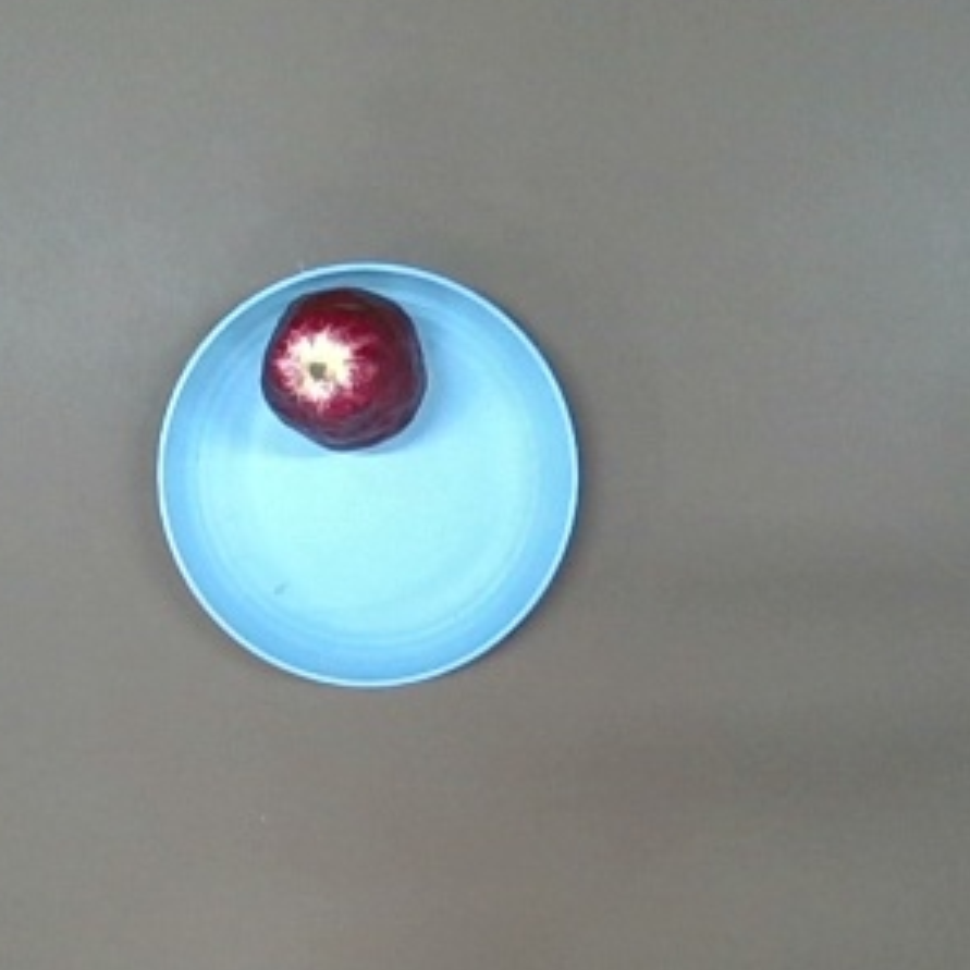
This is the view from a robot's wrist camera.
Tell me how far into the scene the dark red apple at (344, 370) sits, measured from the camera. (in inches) Approximately 20.8 in.
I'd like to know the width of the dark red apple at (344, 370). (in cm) Maybe 7.3 cm.
